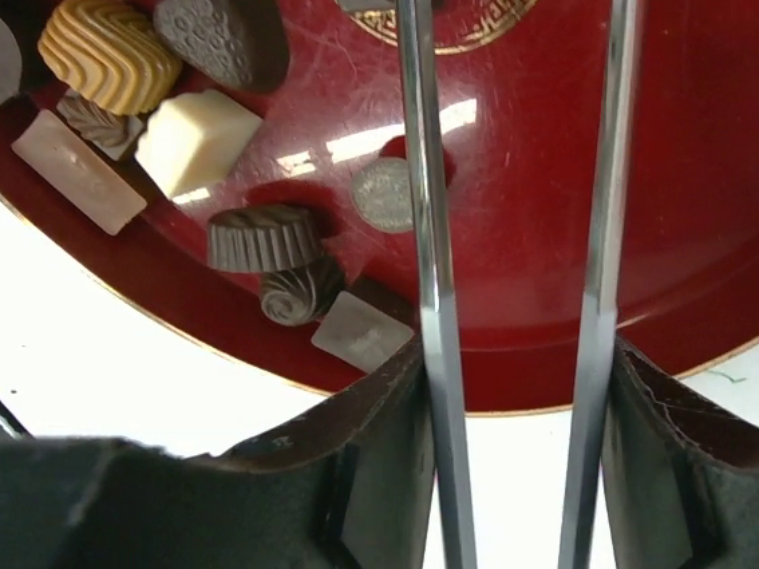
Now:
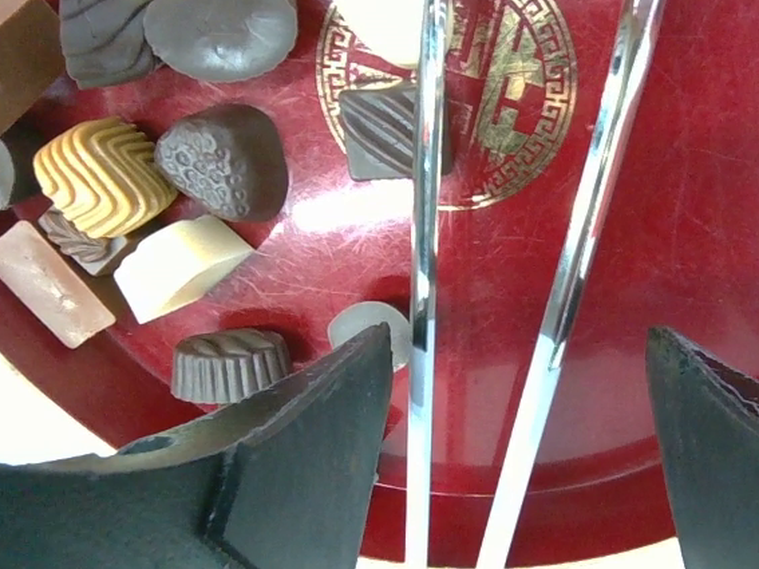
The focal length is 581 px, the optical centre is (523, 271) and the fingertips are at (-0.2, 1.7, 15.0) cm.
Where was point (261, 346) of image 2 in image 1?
[289, 218]
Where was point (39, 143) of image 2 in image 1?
[39, 26]
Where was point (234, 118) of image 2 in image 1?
out of view
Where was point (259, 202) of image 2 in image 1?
[260, 71]
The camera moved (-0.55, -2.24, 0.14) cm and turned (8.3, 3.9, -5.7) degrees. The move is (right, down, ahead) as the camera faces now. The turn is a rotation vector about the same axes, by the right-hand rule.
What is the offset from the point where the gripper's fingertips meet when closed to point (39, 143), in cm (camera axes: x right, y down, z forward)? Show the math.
In image 1: (39, 26)
Lens distortion: small
Without the rotation = (39, 26) rotated by (-8.3, -3.9, 5.7) degrees = (22, 61)
Shift in y = 61 - 143 = -82 px
Pixels from centre = 61 - 271 = -210 px
Depth = (focal length * move down - pixels from centre * move ahead) / shift = (581 * (-2.24) - (-210) * 0.14) / (-82) = (-1301.44 - (-29.4)) / (-82) = -1272.04 / (-82) = 15.5 cm
Right of the camera ~ -13.1 cm
Down from the camera ~ -3.4 cm
From the fingertips = (right, down, depth) - fingertips = (-13.1, -3.4, 15.5) - (-0.2, 1.7, 15.0) = (-12.9, -5.1, 0.5) cm
Between the fingers? no
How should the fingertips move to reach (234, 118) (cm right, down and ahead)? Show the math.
In image 1: out of view, so can't triangulate
Depth ~ 15.3 cm
Right of the camera = (x - centre x) * depth / focal length = (234 - 523) * 15.3 / 581 = -7.6 cm
Down from the camera = (y - centre y) * depth / focal length = (118 - 271) * 15.3 / 581 = -4.0 cm
From the fingertips = (right, down, depth) - fingertips = (-7.6, -4.0, 15.3) - (-0.2, 1.7, 15.0) = (-7.4, -5.7, 0.3) cm
Between the fingers? no
